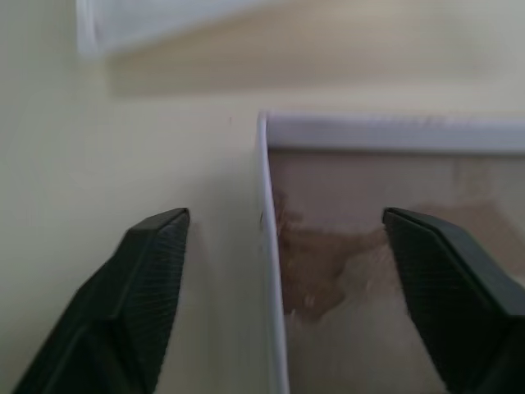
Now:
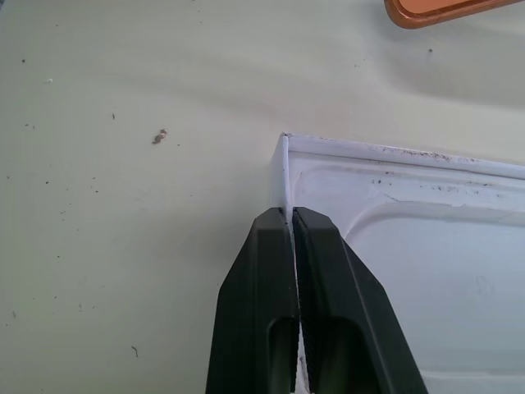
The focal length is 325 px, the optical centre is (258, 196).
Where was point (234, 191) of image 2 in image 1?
[62, 74]
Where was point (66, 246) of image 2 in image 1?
out of view
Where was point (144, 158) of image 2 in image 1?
out of view
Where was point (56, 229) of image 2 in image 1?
out of view
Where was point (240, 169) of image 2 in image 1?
[64, 54]
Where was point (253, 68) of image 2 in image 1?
out of view
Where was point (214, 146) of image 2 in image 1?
[37, 44]
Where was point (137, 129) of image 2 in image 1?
out of view
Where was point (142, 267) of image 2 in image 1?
out of view
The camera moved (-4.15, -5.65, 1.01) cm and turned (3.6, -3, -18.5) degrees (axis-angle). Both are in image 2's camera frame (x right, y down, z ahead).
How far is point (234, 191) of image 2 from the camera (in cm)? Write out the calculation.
In image 1: (62, 74)
Lens distortion: small
With the camera's turn undone = (62, 74) rotated by (-3.6, 3, 18.5) degrees = (131, 49)
Parallax in y = 49 − 191 = -142 px
Pixels from centre = 49 − 196 = -147 px
Depth = (focal length × move down − pixels from centre × move ahead) / parallax = (325 × (-5.65) − (-147) × 1.01) / (-142) = (-1836.25 − (-148.47)) / (-142) = -1687.78 / (-142) = 11.9 cm
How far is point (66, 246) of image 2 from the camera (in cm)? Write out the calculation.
In image 1: out of view, so can't triangulate
Depth ≈ 10.4 cm
